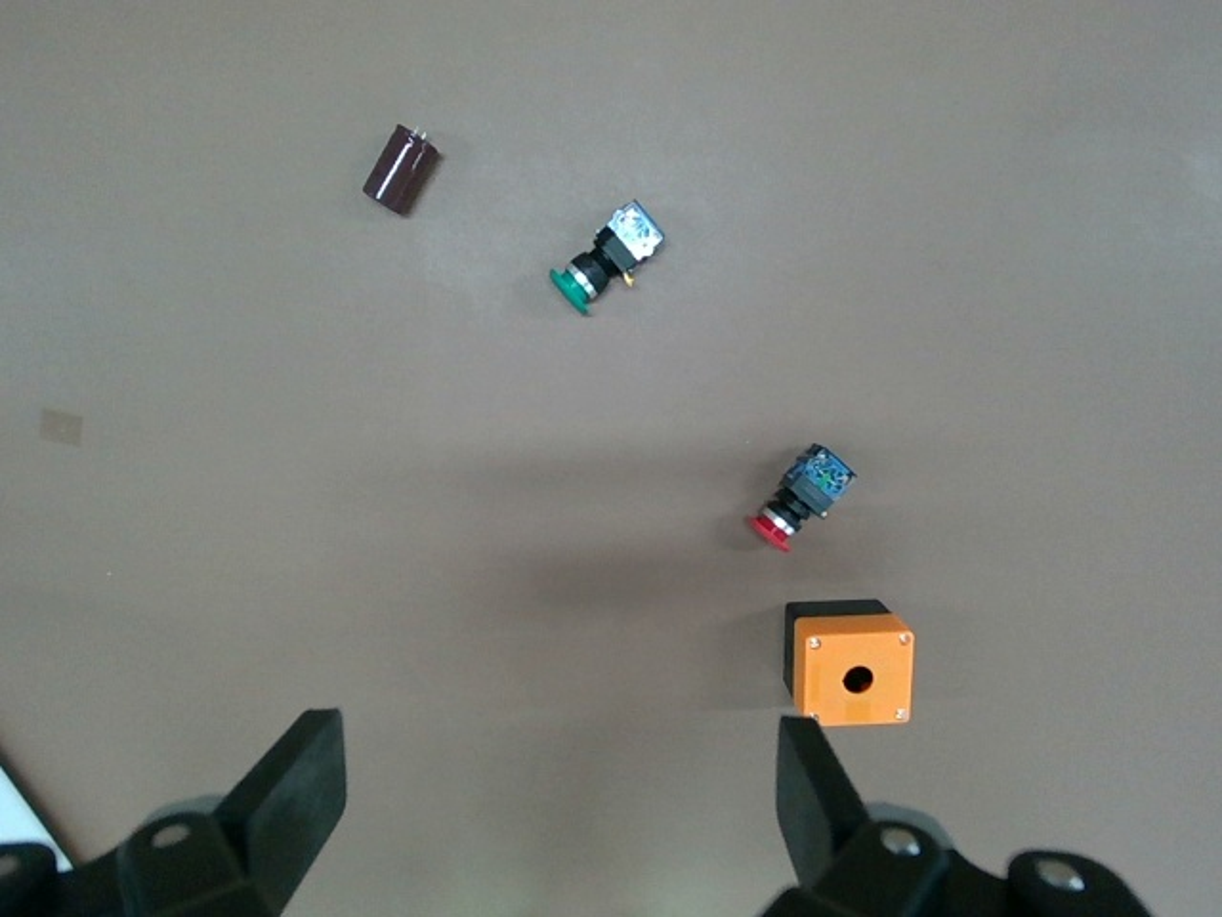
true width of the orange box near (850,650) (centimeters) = 9.0
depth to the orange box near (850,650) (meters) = 0.521
